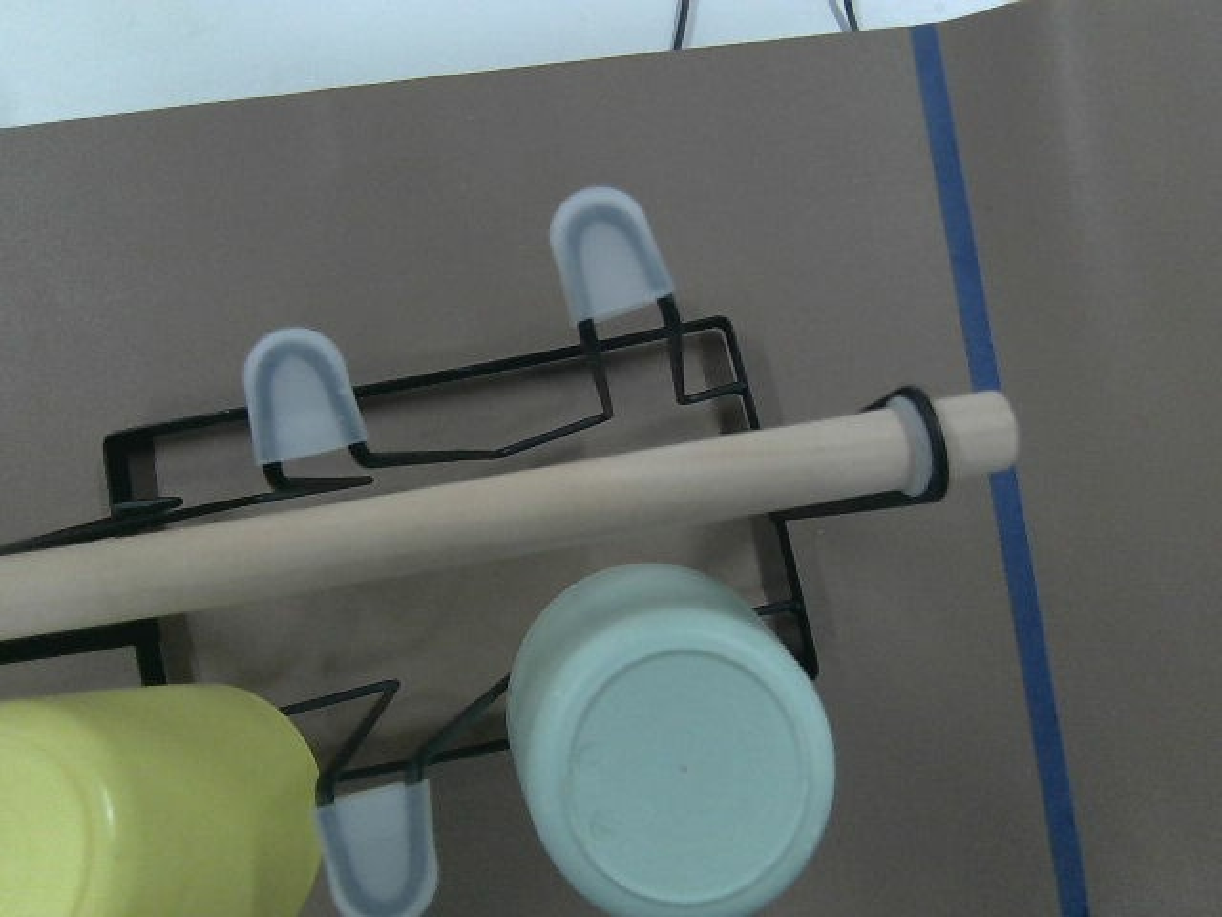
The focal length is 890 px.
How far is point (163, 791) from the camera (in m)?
0.162
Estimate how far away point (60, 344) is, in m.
0.329
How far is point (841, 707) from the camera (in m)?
0.314
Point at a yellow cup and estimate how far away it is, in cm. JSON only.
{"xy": [155, 801], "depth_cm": 16.0}
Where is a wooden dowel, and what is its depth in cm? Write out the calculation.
Location: (294, 553)
Edge pixels: (445, 487), (458, 564)
Apparent size = √((458 - 445)² + (564 - 487)²) = 78 px
Real size ≈ 1.2 cm
Distance = focal length × real size / apparent size = 890 × 1.2 / 78 = 13.7 cm
